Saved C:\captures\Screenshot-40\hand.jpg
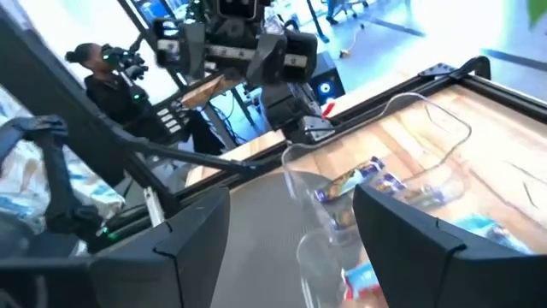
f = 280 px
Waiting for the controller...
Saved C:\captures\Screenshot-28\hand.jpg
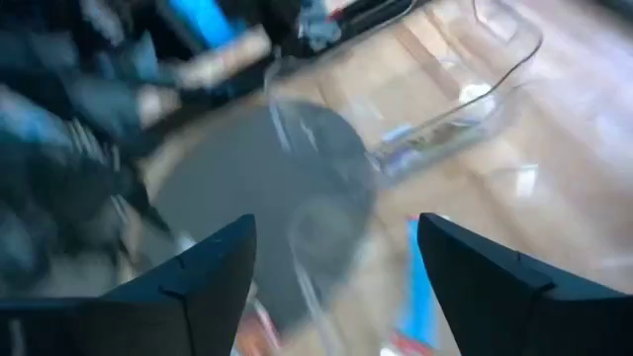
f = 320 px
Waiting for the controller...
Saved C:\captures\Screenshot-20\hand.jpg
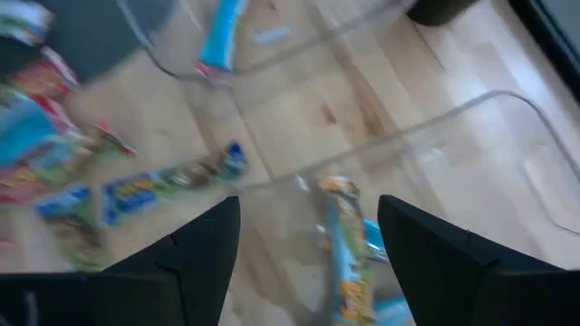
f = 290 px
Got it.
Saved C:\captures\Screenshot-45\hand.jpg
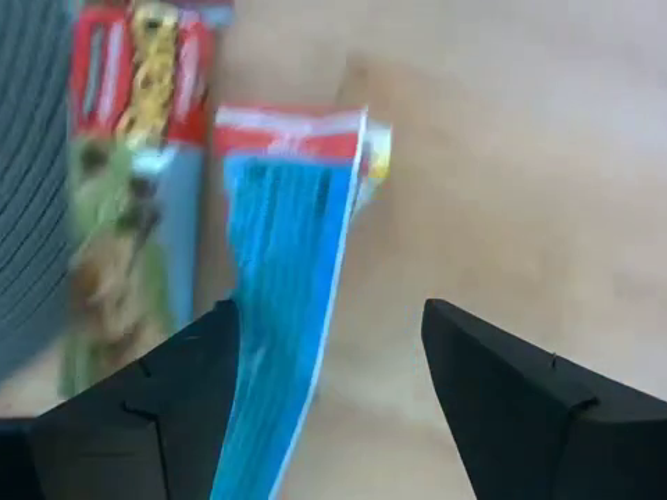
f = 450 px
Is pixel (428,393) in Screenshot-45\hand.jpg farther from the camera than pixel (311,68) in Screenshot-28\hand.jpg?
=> no
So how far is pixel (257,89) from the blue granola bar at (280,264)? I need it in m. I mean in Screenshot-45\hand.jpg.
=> 0.050
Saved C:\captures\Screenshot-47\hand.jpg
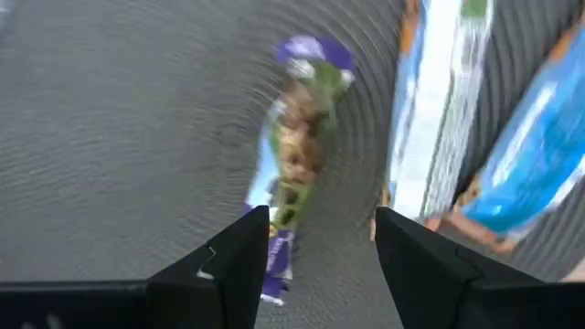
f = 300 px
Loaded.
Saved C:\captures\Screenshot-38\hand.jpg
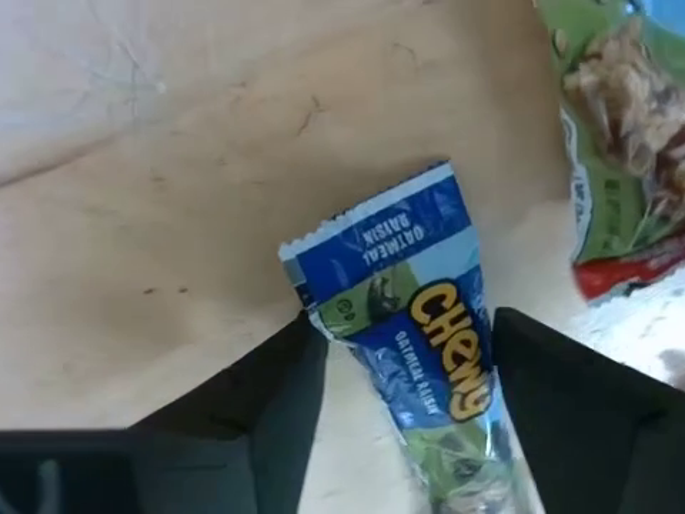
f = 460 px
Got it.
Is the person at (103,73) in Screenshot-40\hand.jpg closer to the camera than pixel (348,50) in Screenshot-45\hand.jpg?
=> no
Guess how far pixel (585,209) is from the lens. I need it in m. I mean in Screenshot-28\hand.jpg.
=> 0.289
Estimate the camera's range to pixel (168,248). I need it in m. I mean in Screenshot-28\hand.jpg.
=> 0.458
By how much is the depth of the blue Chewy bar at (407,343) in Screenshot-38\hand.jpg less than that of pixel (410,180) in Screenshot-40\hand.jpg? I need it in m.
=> 0.380
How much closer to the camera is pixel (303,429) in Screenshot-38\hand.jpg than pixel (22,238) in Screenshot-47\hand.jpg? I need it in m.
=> 0.099
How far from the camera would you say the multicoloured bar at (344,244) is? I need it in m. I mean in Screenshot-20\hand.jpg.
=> 0.246
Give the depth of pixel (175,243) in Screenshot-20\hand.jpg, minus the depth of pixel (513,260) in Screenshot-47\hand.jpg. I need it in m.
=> -0.085
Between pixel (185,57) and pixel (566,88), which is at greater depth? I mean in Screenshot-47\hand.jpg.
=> pixel (185,57)
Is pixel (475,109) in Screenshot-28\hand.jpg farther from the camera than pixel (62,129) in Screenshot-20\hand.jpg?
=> yes
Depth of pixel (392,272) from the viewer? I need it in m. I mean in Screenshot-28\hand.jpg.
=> 0.327
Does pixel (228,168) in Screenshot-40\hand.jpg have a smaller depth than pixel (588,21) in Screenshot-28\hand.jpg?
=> no
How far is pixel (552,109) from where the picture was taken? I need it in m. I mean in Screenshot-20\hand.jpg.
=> 0.336
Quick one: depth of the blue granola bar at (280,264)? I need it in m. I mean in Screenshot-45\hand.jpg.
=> 0.106
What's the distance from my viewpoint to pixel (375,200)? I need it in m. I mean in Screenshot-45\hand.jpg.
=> 0.124
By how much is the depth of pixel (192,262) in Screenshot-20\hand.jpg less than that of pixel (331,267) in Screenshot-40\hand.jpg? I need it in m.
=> 0.343
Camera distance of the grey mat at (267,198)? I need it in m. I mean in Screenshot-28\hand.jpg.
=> 0.434
